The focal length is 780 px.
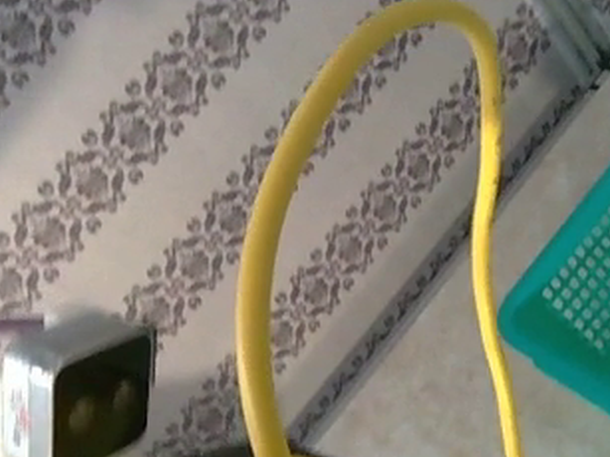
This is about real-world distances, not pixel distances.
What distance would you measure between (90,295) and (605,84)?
58.9 centimetres

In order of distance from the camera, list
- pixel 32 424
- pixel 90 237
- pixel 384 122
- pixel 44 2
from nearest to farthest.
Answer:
pixel 32 424 → pixel 44 2 → pixel 90 237 → pixel 384 122

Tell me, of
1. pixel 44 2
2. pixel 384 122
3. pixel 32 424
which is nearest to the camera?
pixel 32 424

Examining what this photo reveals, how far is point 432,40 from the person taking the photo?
83.5 cm

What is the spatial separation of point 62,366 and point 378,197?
661 millimetres

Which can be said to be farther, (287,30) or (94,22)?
(287,30)

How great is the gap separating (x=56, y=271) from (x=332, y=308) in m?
0.306

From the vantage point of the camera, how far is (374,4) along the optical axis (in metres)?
0.792

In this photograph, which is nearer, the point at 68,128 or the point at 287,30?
the point at 68,128

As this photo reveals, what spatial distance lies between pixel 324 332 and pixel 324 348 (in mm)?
20

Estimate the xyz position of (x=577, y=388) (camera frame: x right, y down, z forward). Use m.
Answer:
(0.184, 0.108, 0.529)

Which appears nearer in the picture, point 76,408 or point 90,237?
point 76,408

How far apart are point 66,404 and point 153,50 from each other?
52.9 cm

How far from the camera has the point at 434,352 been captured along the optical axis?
2.559ft

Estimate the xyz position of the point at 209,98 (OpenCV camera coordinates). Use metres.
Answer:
(-0.091, -0.123, 0.740)

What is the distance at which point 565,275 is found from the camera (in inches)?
24.25

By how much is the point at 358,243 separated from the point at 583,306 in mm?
291

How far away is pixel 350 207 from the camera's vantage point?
847mm

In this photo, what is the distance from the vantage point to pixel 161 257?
0.764 meters

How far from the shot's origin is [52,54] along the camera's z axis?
66.6 centimetres

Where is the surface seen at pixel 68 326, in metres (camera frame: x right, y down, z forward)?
(-0.073, 0.030, 0.240)

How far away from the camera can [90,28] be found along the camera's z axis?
673 mm

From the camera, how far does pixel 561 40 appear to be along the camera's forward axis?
0.900m
